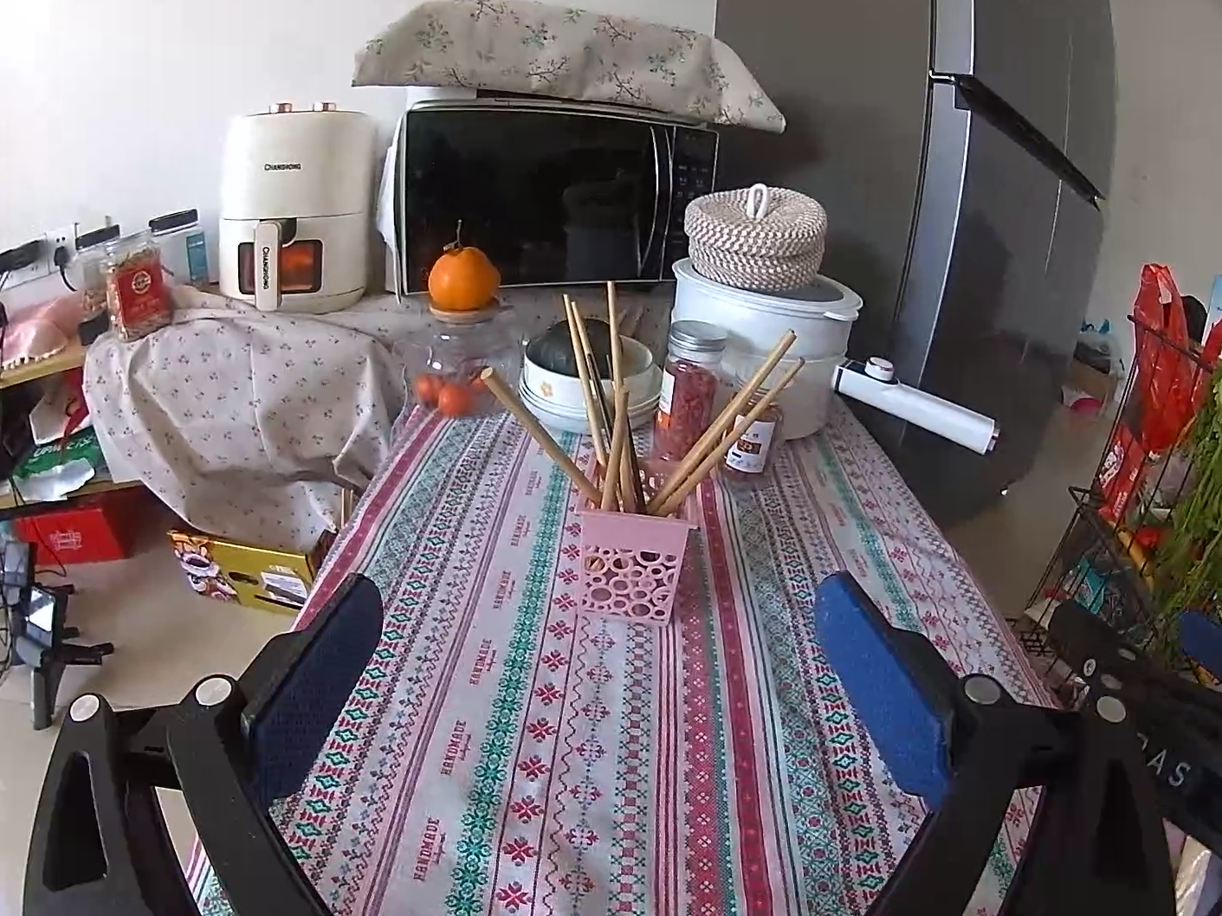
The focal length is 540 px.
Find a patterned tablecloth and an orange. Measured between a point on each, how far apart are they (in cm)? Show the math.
Patterned tablecloth: at (568, 732), depth ~ 29.3 cm
Orange: at (462, 277), depth ~ 55.8 cm
Gap in the image plane ~ 37.9 cm
Depth gap = 55.8 - 29.3 = 26.5 cm
Straight-line distance = sqrt(gap in the image plane**2 + depth gap**2) = sqrt(37.9**2 + 26.5**2) = 46.2 cm
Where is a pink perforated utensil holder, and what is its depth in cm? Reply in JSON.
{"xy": [630, 569], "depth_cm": 35.5}
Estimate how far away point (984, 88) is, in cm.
46.5
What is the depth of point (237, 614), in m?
0.671
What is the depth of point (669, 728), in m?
0.299
